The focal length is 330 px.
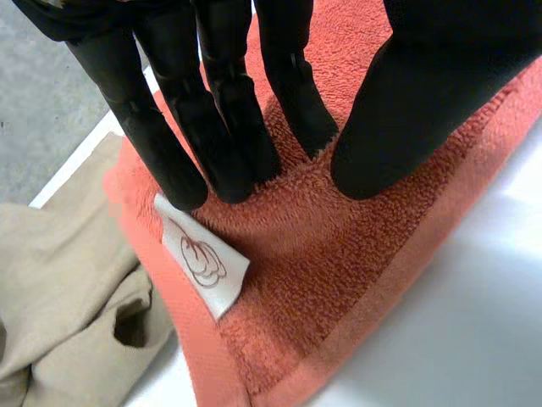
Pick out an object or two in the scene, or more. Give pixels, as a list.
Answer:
- white label (201,264)

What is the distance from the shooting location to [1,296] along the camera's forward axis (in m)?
0.234

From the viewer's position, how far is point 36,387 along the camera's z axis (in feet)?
0.580
